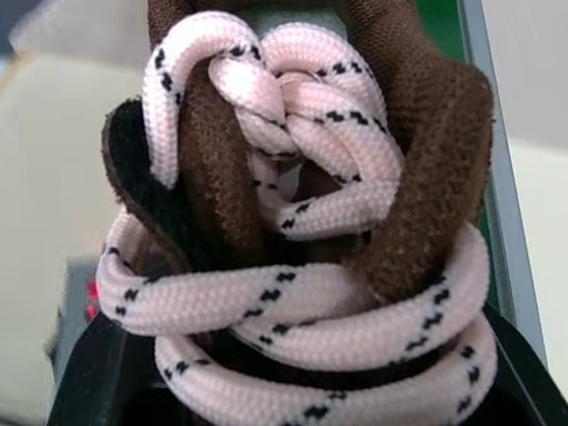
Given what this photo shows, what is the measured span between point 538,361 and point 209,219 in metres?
0.047

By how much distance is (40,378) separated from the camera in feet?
0.679

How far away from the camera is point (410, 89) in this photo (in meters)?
0.068

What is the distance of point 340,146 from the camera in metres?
0.066

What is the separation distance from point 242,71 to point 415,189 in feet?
0.081

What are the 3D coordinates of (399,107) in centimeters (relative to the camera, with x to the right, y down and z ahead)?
(1.4, -1.3, 6.9)

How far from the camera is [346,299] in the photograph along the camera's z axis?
0.190 feet

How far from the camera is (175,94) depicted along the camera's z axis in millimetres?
62

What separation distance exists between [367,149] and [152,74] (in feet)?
0.089

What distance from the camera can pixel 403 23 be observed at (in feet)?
0.256

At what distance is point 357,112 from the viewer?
6.6 cm

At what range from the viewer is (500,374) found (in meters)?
0.067

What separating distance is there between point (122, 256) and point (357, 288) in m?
0.027

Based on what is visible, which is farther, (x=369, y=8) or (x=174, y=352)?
(x=369, y=8)

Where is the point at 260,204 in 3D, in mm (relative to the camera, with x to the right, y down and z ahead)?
(-3, -1, 65)

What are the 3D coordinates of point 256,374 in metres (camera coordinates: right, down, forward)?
(-0.003, 0.018, 0.059)

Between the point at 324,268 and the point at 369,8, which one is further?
the point at 369,8

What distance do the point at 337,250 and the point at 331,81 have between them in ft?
0.073

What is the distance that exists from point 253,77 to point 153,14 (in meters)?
0.025

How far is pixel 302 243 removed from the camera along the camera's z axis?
6.6cm
